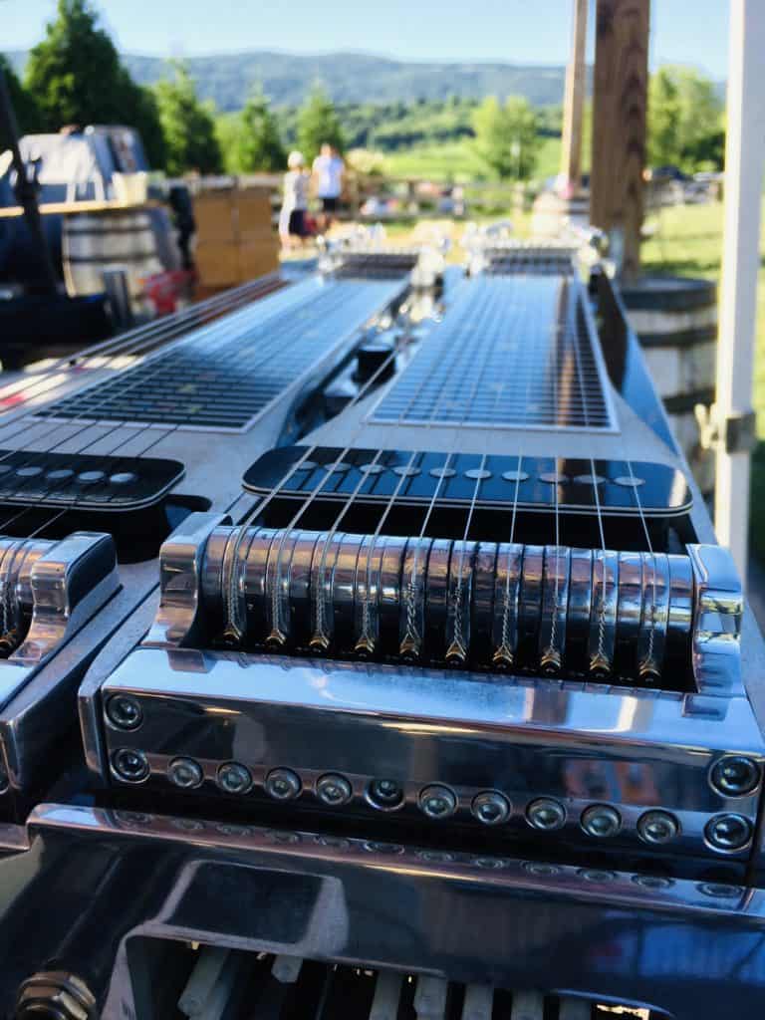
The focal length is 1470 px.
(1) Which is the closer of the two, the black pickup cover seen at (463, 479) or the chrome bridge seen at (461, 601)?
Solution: chrome bridge
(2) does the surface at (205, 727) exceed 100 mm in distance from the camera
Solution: Yes
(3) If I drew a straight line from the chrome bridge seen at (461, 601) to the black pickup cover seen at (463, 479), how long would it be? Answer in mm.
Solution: 68
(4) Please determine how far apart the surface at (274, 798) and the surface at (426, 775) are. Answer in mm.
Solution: 30
